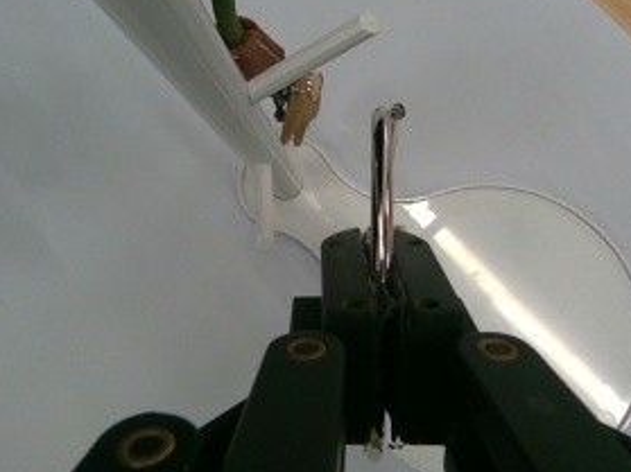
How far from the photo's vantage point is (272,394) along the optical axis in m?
0.062

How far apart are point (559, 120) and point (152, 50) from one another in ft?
0.822

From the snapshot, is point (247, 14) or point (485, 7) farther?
point (247, 14)

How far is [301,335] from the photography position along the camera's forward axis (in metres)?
0.076

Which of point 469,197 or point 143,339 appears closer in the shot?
point 469,197

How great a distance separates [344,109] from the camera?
12.13 inches

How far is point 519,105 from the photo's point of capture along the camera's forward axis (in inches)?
11.59

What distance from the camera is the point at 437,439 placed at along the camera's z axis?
0.081 m

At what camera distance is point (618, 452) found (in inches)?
1.97

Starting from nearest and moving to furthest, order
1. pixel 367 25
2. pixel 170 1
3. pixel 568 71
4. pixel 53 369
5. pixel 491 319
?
1. pixel 170 1
2. pixel 367 25
3. pixel 491 319
4. pixel 568 71
5. pixel 53 369

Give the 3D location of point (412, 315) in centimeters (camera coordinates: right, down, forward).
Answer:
(1.6, 1.3, 7.8)

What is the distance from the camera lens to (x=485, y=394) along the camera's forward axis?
0.061m

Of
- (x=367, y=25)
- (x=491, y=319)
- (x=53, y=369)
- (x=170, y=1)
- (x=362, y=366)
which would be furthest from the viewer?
(x=53, y=369)

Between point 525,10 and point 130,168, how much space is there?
0.884 feet

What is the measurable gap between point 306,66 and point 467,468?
0.122m

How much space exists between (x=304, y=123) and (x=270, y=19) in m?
0.106

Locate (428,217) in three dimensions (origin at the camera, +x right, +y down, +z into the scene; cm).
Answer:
(6.6, -1.1, 28.7)

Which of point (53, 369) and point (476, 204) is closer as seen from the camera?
point (476, 204)

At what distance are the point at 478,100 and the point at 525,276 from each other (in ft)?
0.362

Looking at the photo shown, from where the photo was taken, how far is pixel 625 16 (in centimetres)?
31.5

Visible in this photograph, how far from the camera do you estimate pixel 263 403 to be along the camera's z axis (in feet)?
0.197

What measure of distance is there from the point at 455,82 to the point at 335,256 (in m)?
0.237

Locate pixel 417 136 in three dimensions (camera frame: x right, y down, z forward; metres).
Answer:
(0.062, -0.061, 0.300)
